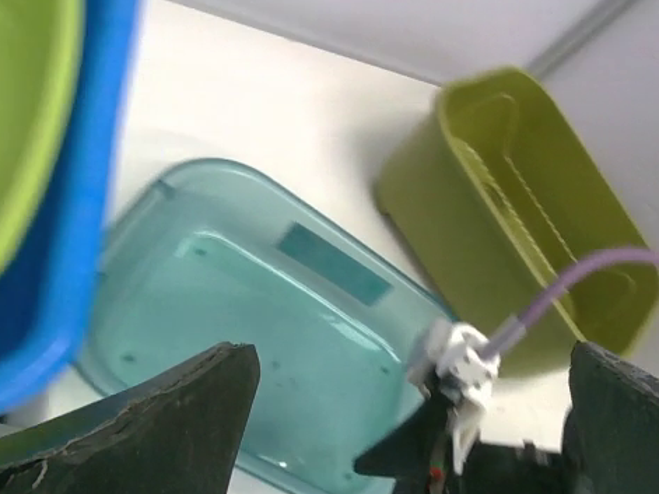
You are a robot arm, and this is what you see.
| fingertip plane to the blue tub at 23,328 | 0.055 metres |
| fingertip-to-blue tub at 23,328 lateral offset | left 0.169 metres |
